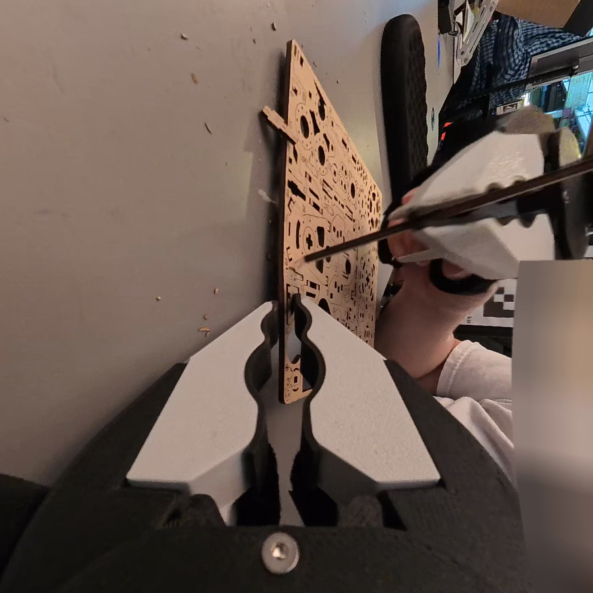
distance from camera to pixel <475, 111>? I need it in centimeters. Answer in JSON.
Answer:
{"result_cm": 186.7}
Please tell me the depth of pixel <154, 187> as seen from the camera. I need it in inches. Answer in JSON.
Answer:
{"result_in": 3.9}
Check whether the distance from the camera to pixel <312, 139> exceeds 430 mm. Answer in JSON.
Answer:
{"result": false}
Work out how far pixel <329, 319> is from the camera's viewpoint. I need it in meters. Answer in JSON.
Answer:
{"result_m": 0.115}
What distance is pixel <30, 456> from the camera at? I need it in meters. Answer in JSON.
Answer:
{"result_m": 0.068}
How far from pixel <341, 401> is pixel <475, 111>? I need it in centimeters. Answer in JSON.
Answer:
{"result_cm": 226.1}
